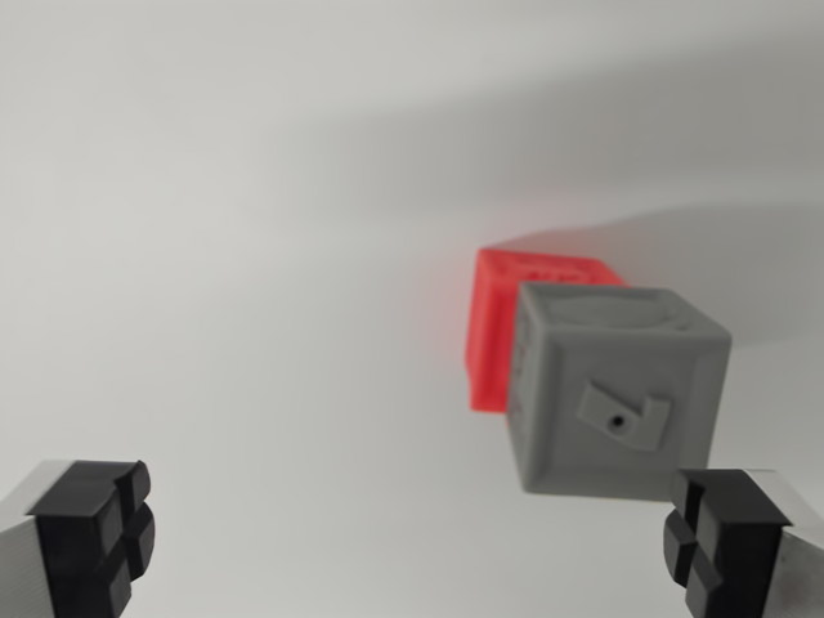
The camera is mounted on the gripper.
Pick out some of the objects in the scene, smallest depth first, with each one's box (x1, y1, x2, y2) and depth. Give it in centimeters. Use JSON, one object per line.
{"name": "gray cube block", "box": [507, 282, 731, 501], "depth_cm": 19.5}
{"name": "red cube block", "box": [465, 248, 626, 412], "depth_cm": 25.2}

